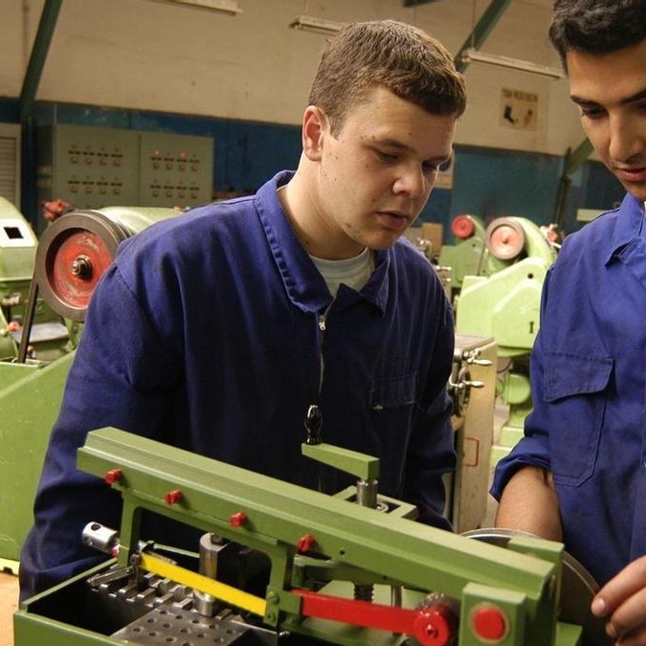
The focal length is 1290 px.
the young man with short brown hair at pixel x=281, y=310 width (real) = 0.52 m
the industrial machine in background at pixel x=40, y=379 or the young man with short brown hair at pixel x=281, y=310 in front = the young man with short brown hair
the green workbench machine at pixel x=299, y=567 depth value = 1.41 m
